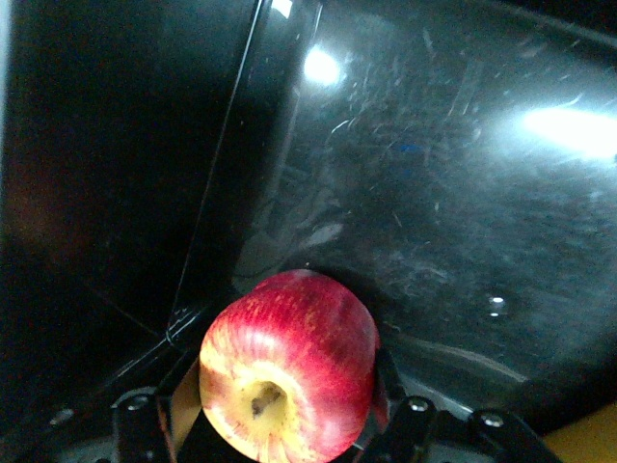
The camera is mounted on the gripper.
### i need the depth for the apple at pixel 286,376
Give it in m. Format: JSON
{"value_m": 0.123}

### is the spot at 282,90 further away than 0.4 meters from cam
Format: JSON
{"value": false}

### Checking: how far is the apple at pixel 286,376 from the spot at 573,420? Give it in m. Format: JSON
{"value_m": 0.141}

### Can you estimate how far the spot at 372,55 is from the spot at 515,275? Give it in m. Format: JSON
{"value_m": 0.111}

### The spot at 372,55 vs the spot at 446,349: is the first one farther from the camera? Format: JSON
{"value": false}

